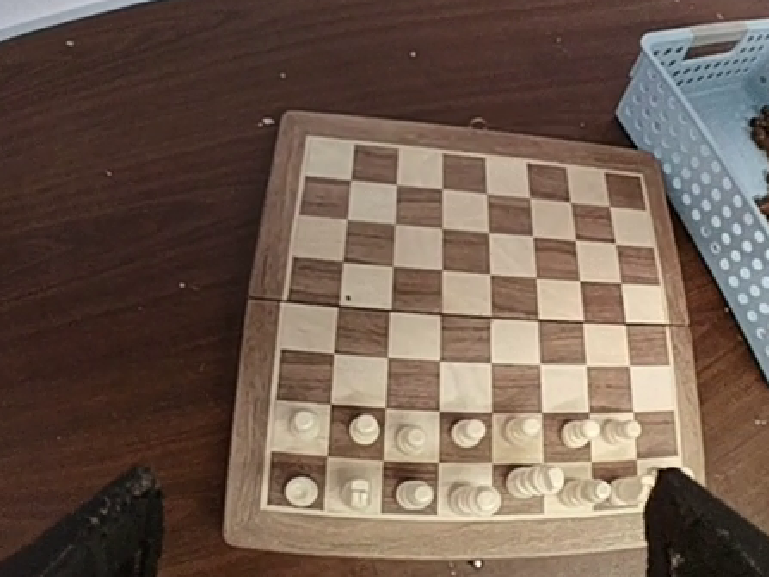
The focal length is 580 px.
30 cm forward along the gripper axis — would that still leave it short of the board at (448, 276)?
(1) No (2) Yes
(1)

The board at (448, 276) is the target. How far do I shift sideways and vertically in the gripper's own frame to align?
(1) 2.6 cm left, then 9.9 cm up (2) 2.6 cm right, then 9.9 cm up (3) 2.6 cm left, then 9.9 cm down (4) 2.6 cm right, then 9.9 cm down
(4)

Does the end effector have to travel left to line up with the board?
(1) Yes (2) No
(2)

